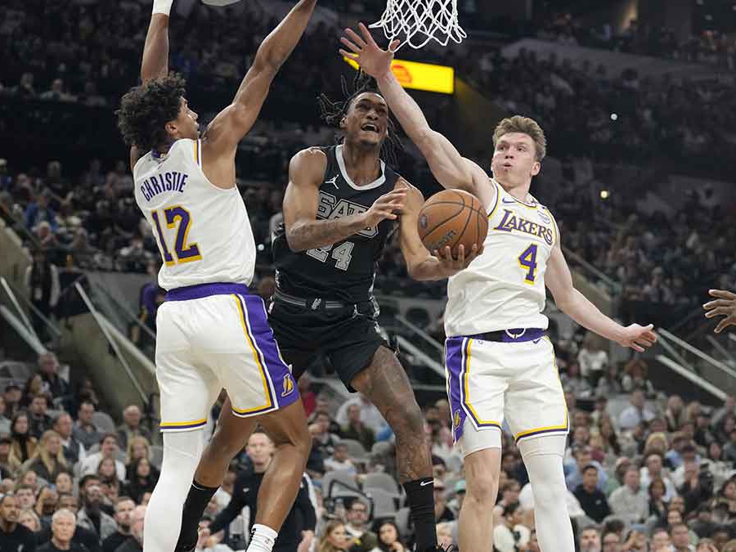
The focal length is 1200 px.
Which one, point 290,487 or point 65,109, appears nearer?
point 290,487

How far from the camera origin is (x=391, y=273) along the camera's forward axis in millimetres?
21687

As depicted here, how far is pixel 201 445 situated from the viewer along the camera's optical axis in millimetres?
5784

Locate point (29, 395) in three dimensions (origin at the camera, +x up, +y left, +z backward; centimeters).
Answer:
(-139, 394, -1383)

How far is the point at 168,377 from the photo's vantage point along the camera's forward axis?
19.0 feet

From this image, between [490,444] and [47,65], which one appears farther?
[47,65]

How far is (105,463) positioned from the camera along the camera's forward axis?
11687 mm

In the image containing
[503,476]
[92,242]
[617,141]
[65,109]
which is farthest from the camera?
[617,141]

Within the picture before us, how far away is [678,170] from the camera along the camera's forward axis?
99.4 feet

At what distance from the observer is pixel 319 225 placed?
19.4 feet

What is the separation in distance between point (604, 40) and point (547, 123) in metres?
4.92

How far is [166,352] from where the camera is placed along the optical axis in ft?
18.9

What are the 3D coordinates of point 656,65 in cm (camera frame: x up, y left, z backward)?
(569, -781, -3262)

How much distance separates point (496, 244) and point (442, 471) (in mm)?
7360

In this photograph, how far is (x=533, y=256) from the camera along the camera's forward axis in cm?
675

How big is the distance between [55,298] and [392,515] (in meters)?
6.93

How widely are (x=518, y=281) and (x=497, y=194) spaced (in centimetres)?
51

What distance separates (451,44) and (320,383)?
15.3 metres

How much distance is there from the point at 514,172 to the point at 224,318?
2.13 metres

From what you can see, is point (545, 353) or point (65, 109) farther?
point (65, 109)

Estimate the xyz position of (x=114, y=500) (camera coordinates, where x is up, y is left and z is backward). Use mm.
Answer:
(-2130, 2406, -11331)

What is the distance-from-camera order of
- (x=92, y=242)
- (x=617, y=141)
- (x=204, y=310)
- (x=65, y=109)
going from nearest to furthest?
(x=204, y=310) < (x=92, y=242) < (x=65, y=109) < (x=617, y=141)

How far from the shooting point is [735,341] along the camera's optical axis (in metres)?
19.8
